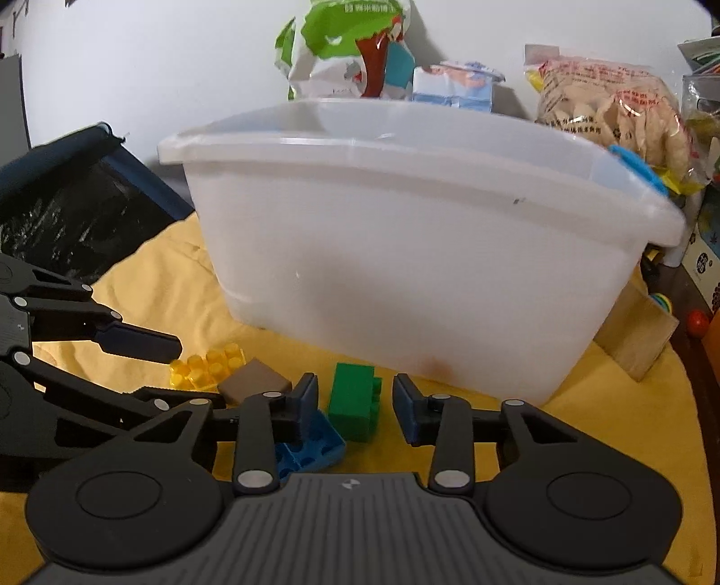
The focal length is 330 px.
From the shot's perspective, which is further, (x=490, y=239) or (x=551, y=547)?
(x=490, y=239)

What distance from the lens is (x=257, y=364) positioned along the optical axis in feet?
0.576

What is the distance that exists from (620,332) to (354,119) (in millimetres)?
286

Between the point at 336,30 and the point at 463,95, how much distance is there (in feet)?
0.673

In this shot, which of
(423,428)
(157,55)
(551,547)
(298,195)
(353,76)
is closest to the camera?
(551,547)

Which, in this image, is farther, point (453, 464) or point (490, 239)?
point (490, 239)

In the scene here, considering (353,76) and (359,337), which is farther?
(353,76)

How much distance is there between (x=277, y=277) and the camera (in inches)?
7.53

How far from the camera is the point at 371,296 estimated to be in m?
0.172

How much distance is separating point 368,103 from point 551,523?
30.1 cm

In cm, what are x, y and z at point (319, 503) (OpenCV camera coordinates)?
(-0.6, 3.5, 5.0)

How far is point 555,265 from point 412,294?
0.069 m

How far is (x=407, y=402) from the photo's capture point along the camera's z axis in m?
0.107

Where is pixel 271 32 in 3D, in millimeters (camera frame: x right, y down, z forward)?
(-174, -552, 508)

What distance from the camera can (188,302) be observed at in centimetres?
25.2

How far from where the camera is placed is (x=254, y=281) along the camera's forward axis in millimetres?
202

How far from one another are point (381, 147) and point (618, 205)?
88 mm

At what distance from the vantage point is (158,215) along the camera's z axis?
649 millimetres

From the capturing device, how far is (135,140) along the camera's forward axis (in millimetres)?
809

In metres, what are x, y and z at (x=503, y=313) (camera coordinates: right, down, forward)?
(0.069, 0.006, 0.146)

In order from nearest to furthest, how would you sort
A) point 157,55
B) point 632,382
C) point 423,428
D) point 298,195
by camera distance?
point 423,428 < point 298,195 < point 632,382 < point 157,55

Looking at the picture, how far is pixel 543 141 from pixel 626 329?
0.162m

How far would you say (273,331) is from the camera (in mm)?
230
